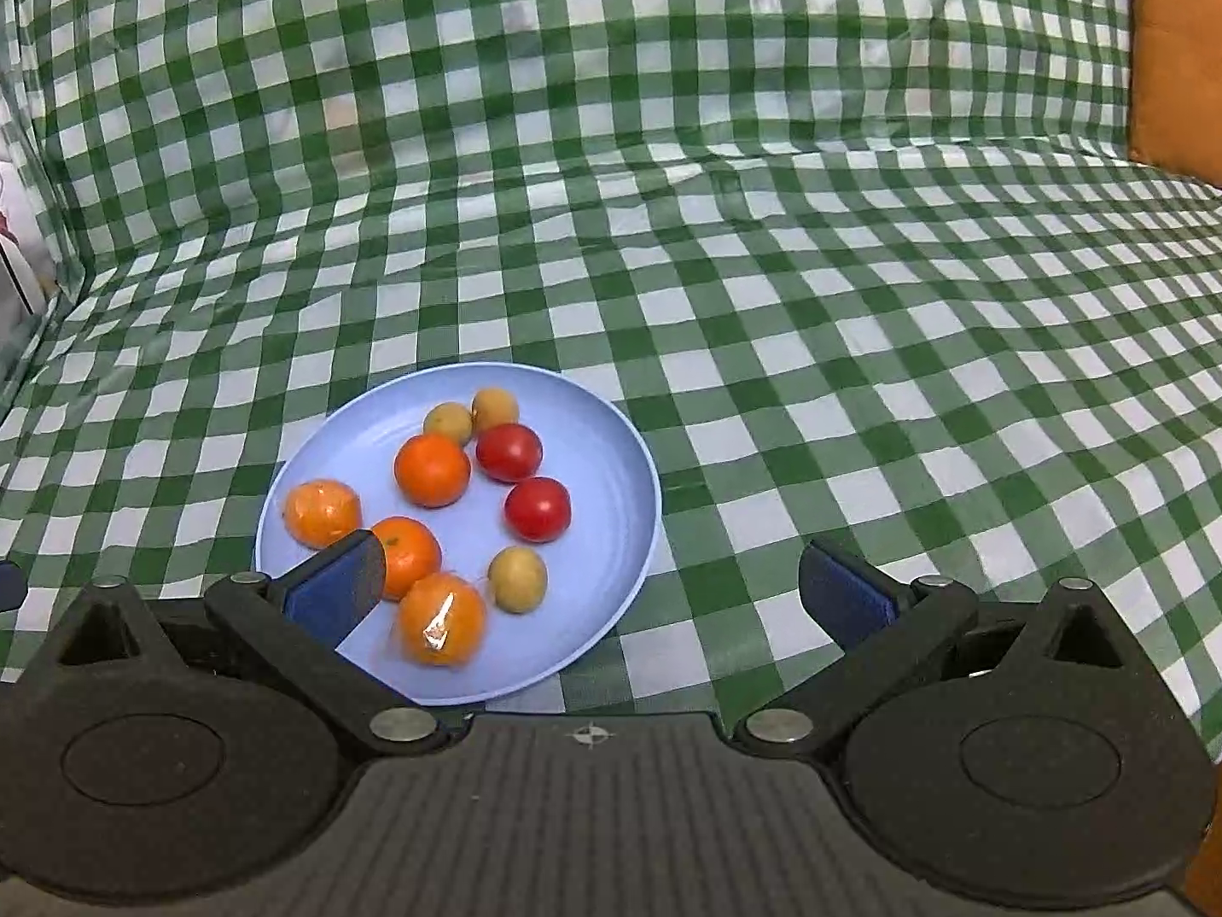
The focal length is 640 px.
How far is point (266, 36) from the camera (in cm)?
46.9
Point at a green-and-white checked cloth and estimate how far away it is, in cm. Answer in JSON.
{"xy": [747, 127], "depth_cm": 59.9}
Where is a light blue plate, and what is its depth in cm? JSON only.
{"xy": [596, 451], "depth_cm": 32.6}
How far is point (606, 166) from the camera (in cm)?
56.5
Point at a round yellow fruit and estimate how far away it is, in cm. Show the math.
Position in the image: (514, 570)
Opposite edges: (508, 546), (528, 611)
Apparent size = √((528 - 508)² + (611 - 546)²) = 68 px
Real size ≈ 2.9 cm
Depth = focal length · real size / apparent size = 640 · 2.9 / 68 = 27.3 cm
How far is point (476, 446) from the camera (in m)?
0.323
